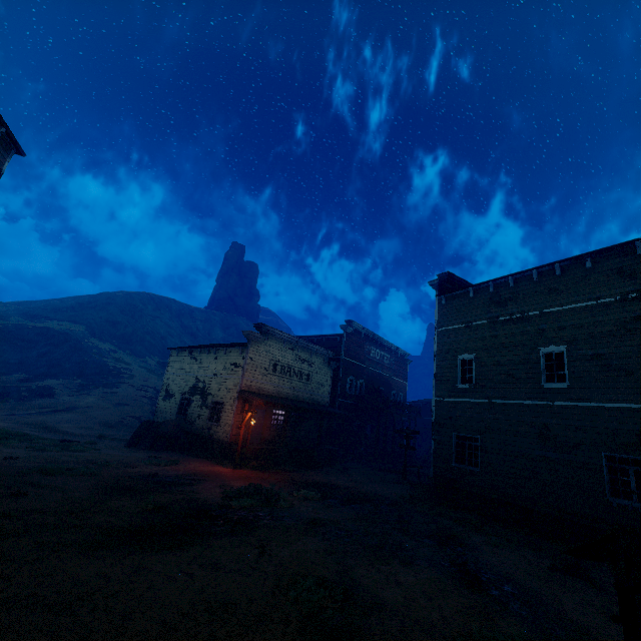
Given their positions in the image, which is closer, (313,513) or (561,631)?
(561,631)

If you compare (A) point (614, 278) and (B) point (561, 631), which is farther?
(A) point (614, 278)

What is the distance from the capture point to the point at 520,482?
1331 cm

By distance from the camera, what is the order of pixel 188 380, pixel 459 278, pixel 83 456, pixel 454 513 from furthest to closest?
pixel 188 380
pixel 459 278
pixel 83 456
pixel 454 513

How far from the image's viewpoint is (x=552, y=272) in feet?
47.3

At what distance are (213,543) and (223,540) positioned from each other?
260 mm

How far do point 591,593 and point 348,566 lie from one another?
20.3ft

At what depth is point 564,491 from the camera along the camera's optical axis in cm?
1204

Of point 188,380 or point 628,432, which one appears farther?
point 188,380

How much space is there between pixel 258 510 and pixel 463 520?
8.45 m

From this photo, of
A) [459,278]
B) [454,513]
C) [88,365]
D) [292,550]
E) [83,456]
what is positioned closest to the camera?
[292,550]

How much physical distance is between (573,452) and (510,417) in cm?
253

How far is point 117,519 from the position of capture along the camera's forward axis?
8219 millimetres

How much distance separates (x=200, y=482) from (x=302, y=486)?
4706mm

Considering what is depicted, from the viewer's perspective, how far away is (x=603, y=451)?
37.4 ft

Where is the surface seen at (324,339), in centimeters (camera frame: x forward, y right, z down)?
(3275, 36, 189)

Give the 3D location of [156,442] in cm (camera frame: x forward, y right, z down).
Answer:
(1994, -1019, 757)

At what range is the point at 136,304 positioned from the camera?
64312mm

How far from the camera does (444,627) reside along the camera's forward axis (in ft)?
18.6

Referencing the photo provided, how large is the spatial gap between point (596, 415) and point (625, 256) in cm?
618

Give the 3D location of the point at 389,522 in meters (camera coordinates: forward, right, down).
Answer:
(11.43, 2.45, 7.20)

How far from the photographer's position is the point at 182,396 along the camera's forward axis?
2450 cm

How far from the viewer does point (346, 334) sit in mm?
31719
